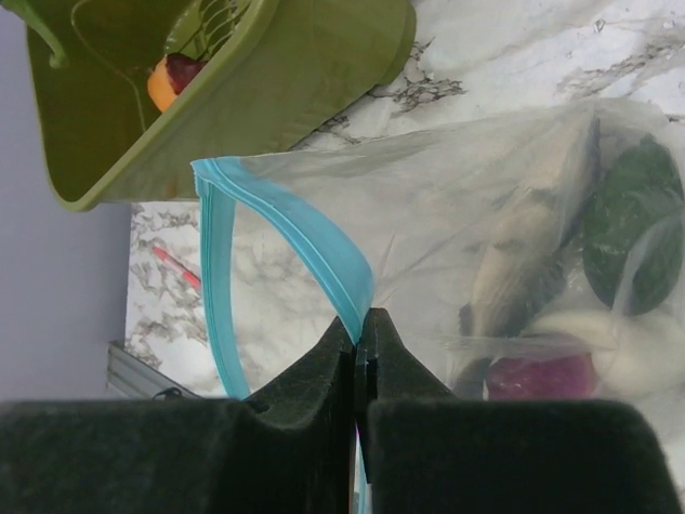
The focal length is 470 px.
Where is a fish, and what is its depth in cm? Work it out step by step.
Location: (521, 281)
Opposite edges: (500, 210), (572, 237)
Size in pixels = sqrt((572 - 500)^2 + (237 - 210)^2) = 77 px
Real size ≈ 4.5 cm
Depth = focal length * real size / size in pixels = 470 * 4.5 / 77 = 27.5 cm
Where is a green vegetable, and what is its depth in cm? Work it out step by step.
Location: (635, 210)
Opposite edges: (632, 314), (636, 146)
Size in pixels = sqrt((636 - 632)^2 + (314 - 146)^2) = 168 px
Real size ≈ 10.2 cm
Depth = focal length * real size / size in pixels = 470 * 10.2 / 168 = 28.5 cm
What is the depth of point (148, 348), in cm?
69.2
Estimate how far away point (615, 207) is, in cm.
27.8
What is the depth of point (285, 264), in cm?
50.5
